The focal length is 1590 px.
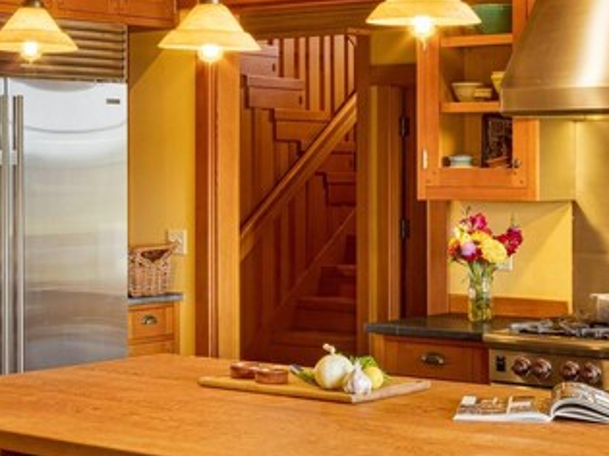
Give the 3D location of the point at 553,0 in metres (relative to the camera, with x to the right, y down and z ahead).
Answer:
(0.91, -0.83, 5.84)

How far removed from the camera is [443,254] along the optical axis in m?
6.51

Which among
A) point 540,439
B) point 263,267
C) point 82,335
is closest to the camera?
point 540,439

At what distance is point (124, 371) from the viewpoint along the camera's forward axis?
15.2 ft

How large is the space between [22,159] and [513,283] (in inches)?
80.7

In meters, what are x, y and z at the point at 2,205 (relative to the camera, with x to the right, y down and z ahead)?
(-1.22, -0.09, 6.35)

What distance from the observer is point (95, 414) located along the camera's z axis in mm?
3856

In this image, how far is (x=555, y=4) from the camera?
5816mm

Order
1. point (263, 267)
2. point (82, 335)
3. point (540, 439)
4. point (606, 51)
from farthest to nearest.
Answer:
point (263, 267)
point (82, 335)
point (606, 51)
point (540, 439)

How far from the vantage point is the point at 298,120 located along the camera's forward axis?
10.2 m

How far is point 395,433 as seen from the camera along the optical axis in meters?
3.57

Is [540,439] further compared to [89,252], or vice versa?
[89,252]

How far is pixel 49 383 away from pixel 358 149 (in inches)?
161

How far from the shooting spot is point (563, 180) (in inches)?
244

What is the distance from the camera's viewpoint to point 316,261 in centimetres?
1012

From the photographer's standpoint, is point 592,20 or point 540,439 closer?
point 540,439

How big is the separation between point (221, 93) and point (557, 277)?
1904 mm

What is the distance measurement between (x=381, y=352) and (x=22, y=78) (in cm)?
185

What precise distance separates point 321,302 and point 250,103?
1313mm

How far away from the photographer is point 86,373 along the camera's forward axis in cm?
461

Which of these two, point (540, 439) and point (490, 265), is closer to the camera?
point (540, 439)

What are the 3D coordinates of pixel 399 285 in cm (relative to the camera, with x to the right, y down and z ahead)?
(49, 29, 823)

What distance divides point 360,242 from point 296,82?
2.22m
